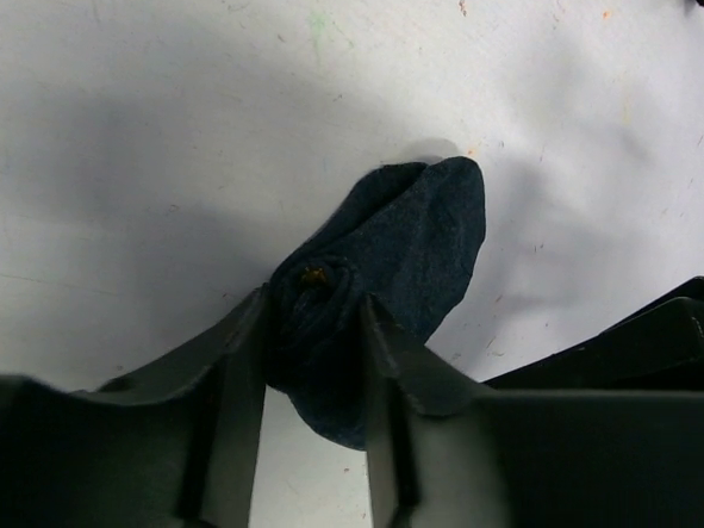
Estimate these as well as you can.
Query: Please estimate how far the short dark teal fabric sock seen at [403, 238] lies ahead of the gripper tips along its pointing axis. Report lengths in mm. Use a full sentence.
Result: Looking down the gripper's axis, the fingertips are behind the short dark teal fabric sock by 29 mm.
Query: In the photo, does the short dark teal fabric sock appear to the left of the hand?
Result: No.
